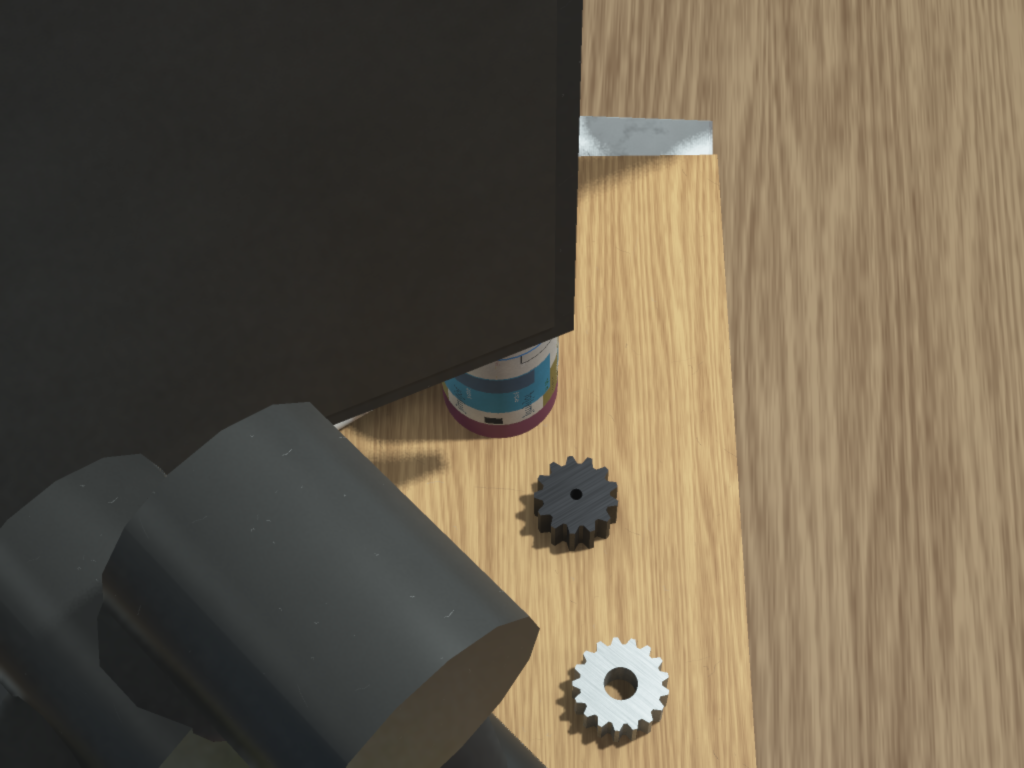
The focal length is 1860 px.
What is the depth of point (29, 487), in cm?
68.8
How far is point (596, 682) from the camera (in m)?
0.815
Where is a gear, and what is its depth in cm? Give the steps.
Position in the image: (575, 503)
Opposite edges: (576, 462), (576, 546)
Apparent size = 546 − 462 = 84 px
Physical size ≈ 3.9 cm
Distance from the camera = focal length × physical size ÷ apparent size = 1860 × 3.9 ÷ 84 = 86.4 cm
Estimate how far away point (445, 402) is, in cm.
89.5
